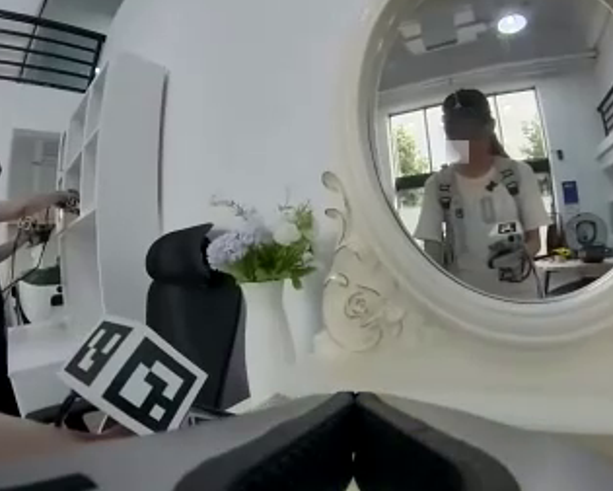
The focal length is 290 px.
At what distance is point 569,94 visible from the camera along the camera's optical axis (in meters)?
0.29

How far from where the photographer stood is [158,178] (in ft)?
3.83

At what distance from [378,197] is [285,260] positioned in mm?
182

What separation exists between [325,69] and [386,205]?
0.999ft

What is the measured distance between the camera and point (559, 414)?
8.19 inches

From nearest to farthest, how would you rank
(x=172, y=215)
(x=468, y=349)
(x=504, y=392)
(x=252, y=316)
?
(x=504, y=392)
(x=468, y=349)
(x=252, y=316)
(x=172, y=215)

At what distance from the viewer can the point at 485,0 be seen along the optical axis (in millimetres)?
351

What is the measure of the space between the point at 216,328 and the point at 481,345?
61.0 centimetres

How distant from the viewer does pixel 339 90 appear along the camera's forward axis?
0.47m

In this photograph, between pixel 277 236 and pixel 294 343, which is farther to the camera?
pixel 294 343

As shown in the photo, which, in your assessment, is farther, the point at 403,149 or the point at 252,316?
the point at 252,316

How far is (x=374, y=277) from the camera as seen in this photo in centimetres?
44.2

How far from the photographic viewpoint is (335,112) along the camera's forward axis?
47.6 centimetres

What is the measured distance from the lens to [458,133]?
15.72 inches

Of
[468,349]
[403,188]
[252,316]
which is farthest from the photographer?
[252,316]

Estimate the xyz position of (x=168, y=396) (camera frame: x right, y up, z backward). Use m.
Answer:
(-0.099, -0.104, -0.188)

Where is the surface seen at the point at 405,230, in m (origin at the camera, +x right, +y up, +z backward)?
(0.147, 0.023, -0.421)

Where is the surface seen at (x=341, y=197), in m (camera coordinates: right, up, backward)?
(0.056, 0.078, -0.473)

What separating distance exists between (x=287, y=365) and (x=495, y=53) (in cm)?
62.0

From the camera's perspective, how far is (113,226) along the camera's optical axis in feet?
3.37

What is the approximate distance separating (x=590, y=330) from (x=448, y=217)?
0.810ft

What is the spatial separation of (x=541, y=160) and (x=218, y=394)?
79.7cm

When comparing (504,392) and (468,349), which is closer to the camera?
(504,392)
